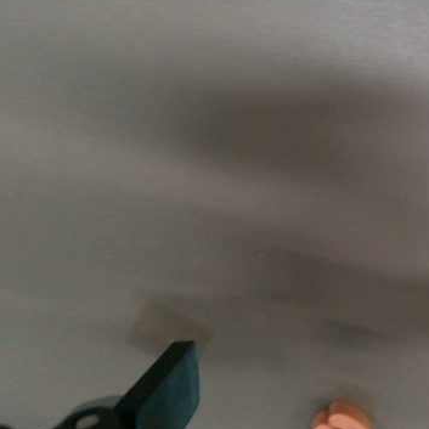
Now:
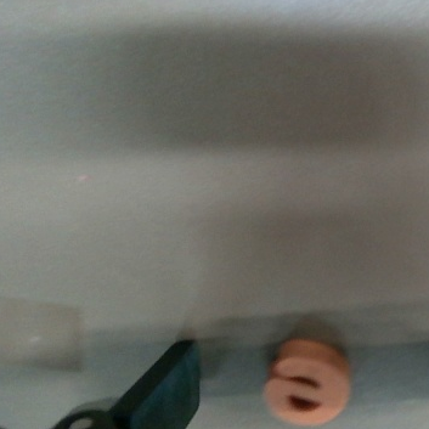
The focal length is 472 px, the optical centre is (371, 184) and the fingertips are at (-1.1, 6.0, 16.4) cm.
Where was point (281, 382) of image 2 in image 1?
[327, 428]
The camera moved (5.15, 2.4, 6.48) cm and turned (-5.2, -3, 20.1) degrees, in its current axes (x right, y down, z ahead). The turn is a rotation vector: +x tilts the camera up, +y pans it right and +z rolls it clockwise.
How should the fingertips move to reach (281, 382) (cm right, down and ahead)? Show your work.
Same point in image 1: (327, 428)
Lens distortion: small
With the camera's turn undone = (327, 428) rotated by (5.2, 3, -20.1) degrees = (428, 373)
Disparity in x = 428 − 281 = 147 px
Pixels from centre = 428 − 371 = 57 px
Depth = (focal length × move right − pixels from centre × move ahead) / disparity = (472 × 5.15 − 57 × 6.48) / 147 = (2430.8 − 369.36) / 147 = 2061.44 / 147 = 14.0 cm
Right of the camera = (x − centre x) × depth / focal length = (281 − 371) × 14.0 / 472 = -2.7 cm
Down from the camera = (y − centre y) × depth / focal length = (382 − 184) × 14.0 / 472 = 5.9 cm
From the fingertips = (right, down, depth) − fingertips = (-2.7, 5.9, 14.0) − (-1.1, 6.0, 16.4) = (-1.6, -0.1, -2.4) cm
If I closed now, would that point be between the fingertips? yes
